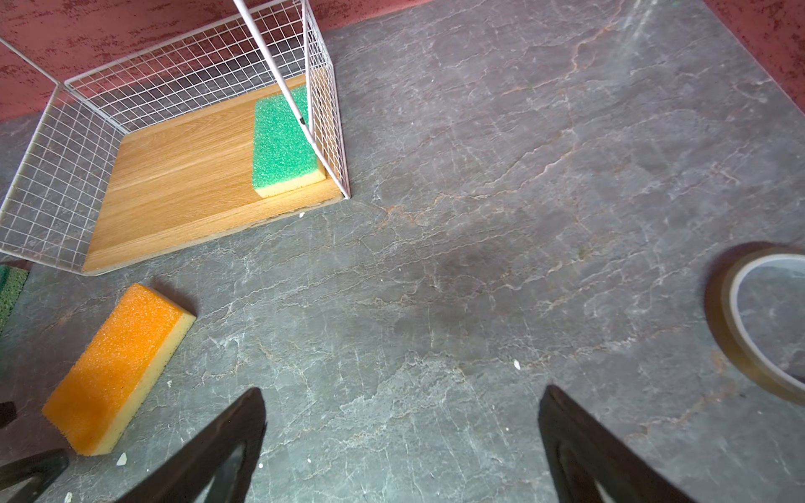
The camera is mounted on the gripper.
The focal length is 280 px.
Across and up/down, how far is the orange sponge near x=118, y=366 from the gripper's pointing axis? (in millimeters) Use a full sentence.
Move the gripper 238 mm to the left and 109 mm down.

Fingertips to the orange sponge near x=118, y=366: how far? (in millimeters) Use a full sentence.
The distance from the fingertips to the orange sponge near x=118, y=366 is 285 mm.

